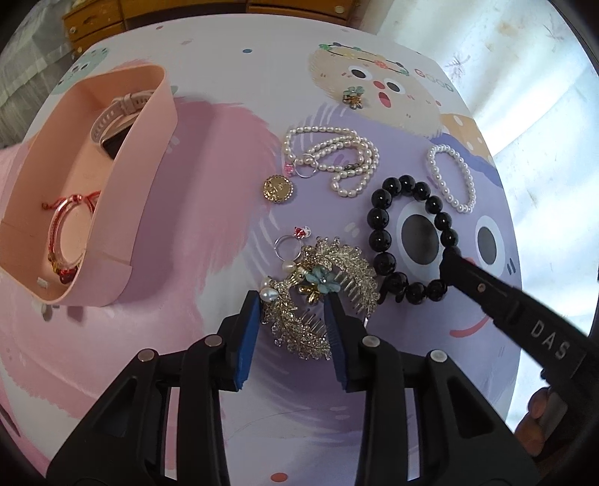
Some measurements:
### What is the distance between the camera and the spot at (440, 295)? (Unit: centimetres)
13.0

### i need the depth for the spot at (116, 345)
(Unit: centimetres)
10.6

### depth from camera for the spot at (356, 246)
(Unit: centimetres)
15.0

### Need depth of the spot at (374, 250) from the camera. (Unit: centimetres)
14.8

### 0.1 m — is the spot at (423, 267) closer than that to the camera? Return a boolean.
False

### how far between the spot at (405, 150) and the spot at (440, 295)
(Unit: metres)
0.132

